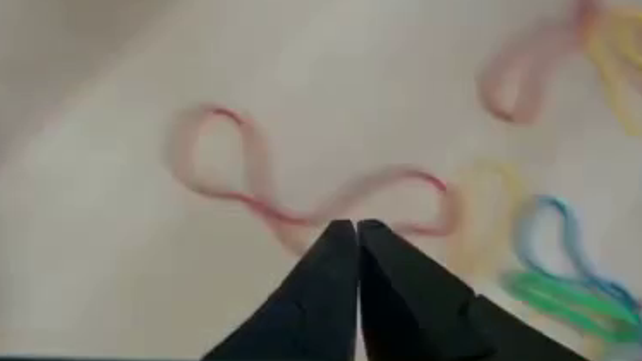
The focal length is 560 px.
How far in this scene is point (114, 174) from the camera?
23.8cm

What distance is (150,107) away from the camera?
0.795 feet

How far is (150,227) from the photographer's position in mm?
241

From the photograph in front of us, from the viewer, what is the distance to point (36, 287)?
0.229 metres

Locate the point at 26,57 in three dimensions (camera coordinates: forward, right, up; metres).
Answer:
(0.230, -0.128, 0.053)

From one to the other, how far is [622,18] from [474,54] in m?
0.090

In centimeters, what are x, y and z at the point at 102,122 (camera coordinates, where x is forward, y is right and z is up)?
(23.7, -9.6, 2.5)

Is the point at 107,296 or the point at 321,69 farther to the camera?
the point at 321,69

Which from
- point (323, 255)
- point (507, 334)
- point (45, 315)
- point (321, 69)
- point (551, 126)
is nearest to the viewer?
point (507, 334)

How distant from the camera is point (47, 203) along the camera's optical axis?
23.0 cm

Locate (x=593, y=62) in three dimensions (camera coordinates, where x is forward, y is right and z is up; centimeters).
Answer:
(29.7, 14.2, 6.2)

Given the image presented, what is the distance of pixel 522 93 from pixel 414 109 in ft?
0.195

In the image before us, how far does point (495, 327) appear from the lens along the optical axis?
67 mm

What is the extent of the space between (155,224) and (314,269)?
0.570ft

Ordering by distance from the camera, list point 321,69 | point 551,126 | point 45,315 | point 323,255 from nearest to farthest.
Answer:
point 323,255 < point 45,315 < point 321,69 < point 551,126

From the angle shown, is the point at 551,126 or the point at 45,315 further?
the point at 551,126

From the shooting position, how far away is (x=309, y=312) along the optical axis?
6.9cm

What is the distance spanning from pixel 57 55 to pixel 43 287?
3.93 inches

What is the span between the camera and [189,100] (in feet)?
0.809

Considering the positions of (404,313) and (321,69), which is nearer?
(404,313)

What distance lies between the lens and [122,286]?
23.7 centimetres

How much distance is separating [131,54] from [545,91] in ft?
0.675
